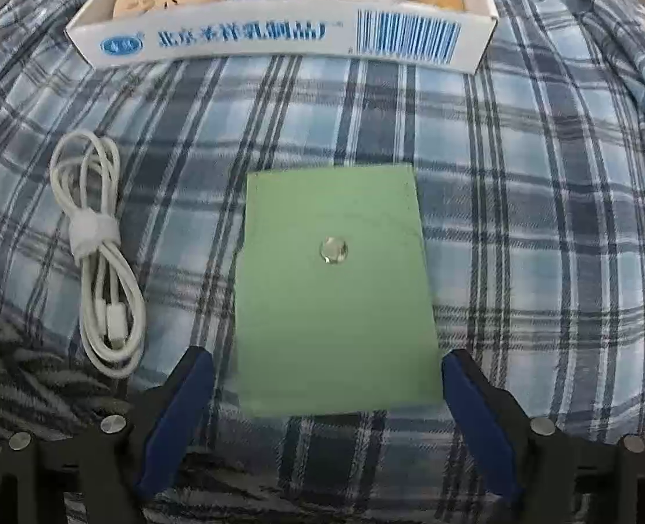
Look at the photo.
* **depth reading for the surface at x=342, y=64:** 16.6 centimeters
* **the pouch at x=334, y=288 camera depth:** 12.8 centimeters
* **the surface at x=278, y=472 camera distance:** 11.3 centimeters
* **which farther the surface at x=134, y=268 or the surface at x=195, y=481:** the surface at x=134, y=268
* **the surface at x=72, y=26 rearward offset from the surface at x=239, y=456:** 2.6 centimeters
